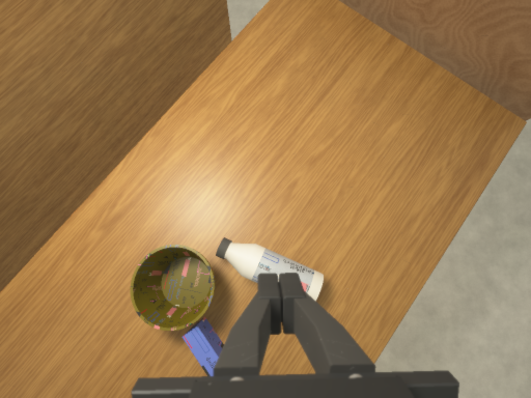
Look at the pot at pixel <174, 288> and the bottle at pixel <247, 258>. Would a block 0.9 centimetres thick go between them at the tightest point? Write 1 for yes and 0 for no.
1
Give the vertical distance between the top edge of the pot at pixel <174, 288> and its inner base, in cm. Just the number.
7.3
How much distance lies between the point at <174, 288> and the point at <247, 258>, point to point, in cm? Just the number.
13.1
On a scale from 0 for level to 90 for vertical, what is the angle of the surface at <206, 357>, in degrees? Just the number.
0
